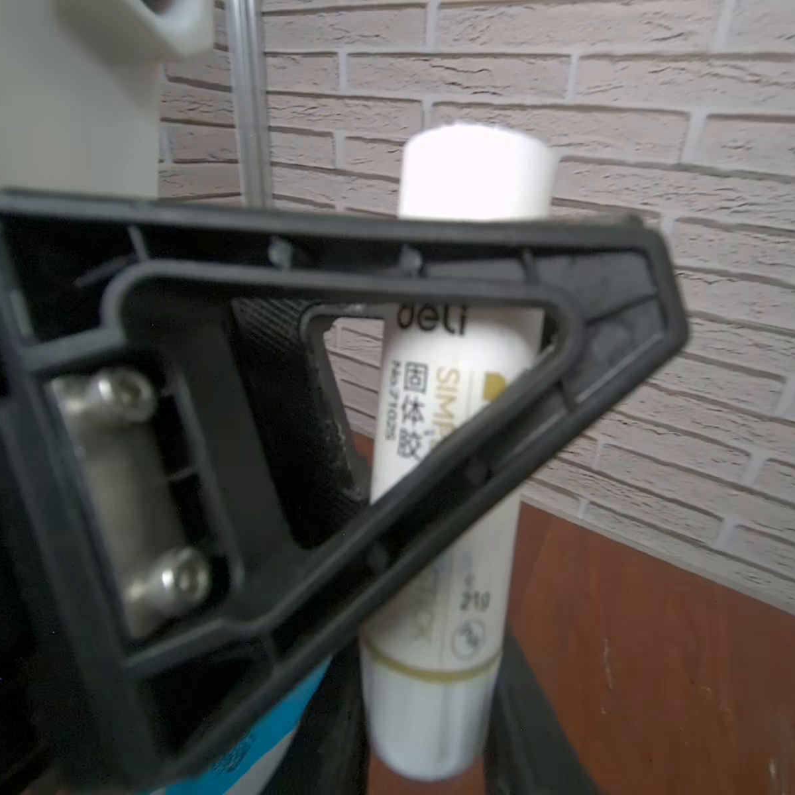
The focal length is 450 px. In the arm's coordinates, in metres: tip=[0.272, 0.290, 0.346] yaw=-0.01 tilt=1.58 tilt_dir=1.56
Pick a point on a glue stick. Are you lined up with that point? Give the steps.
Glue stick: at (429, 371)
Going straight down, the gripper lands at: (420, 642)
Offset right in the image: about -0.002 m
Offset up in the image: about -0.005 m, ignoring height (the point only appears above the landing spot because of the viewpoint)
Image right, in the arm's axes = (cos(yaw), sin(yaw)) = (cos(-0.01), sin(-0.01)) = (1.000, -0.010)
Image up, in the arm's axes = (-sin(yaw), cos(yaw)) = (0.010, 1.000)
Move = offset right * image right + offset up * image up = -0.002 * (1.000, -0.010) + (-0.005) * (0.010, 1.000) = (-0.002, -0.005) m
New position = tip + move = (0.272, 0.290) + (-0.002, -0.005) = (0.270, 0.285) m
Distance to move = sqrt((-0.002)^2 + (-0.005)^2) = 0.005 m
Lined up (within 0.02 m)? 0.005 < 0.02, so yes
